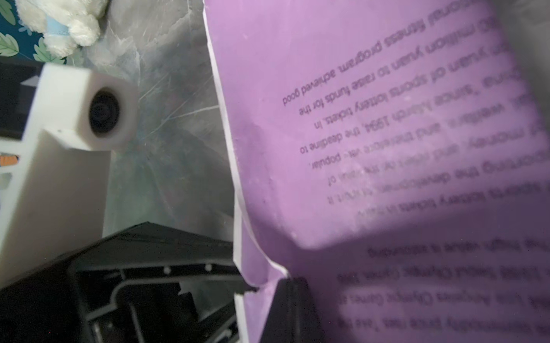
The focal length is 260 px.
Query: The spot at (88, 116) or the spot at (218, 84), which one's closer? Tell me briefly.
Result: Closer: the spot at (88, 116)
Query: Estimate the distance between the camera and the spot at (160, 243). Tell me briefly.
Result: About 4.4 inches.
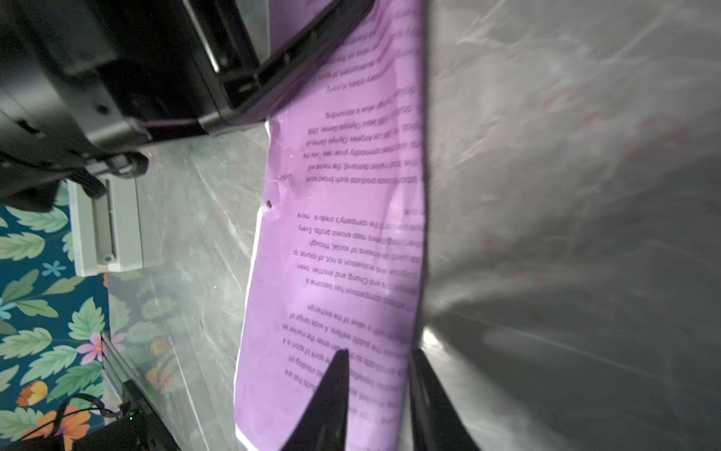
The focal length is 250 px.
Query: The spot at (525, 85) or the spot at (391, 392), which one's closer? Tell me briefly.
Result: Closer: the spot at (525, 85)
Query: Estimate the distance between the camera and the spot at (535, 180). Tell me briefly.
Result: About 3.3 inches.
